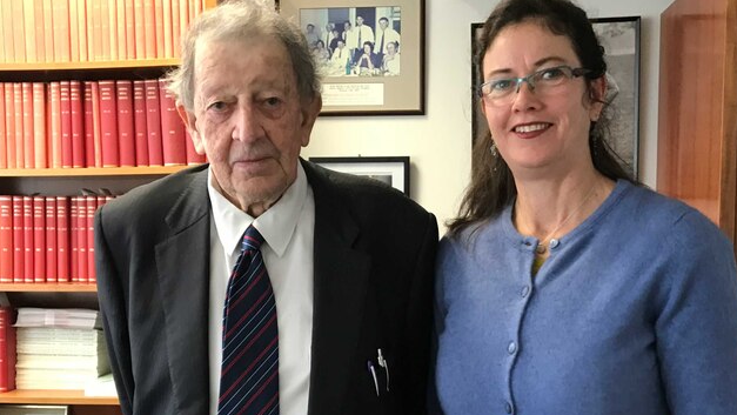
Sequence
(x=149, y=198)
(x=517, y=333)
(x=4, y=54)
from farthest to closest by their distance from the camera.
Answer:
1. (x=4, y=54)
2. (x=149, y=198)
3. (x=517, y=333)

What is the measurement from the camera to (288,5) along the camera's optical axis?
6.92ft

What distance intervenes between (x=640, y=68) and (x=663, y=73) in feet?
0.26

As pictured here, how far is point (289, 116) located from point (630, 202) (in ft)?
1.98

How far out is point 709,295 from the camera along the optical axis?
0.88 metres

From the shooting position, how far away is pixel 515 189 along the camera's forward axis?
3.93ft

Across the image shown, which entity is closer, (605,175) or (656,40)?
(605,175)

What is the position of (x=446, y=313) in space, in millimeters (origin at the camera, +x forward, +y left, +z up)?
(1135, -144, -196)

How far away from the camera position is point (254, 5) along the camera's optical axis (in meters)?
1.13

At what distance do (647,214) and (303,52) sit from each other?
67cm

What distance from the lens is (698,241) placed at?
90 cm

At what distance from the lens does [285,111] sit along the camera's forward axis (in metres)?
1.10

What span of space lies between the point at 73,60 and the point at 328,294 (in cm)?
128

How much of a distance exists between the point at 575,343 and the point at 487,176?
16.2 inches

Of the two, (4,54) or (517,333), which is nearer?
(517,333)

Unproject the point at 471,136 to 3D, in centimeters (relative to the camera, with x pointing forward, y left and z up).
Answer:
(213, -36, 25)

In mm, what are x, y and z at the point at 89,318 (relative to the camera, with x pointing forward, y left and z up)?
(1993, 900, -356)

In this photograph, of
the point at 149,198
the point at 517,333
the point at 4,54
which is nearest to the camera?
the point at 517,333

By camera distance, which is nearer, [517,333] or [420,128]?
[517,333]

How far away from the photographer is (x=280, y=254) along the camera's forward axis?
1.14 metres

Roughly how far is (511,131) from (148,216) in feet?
2.30

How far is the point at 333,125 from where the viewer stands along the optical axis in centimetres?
215

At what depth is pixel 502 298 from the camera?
3.38ft
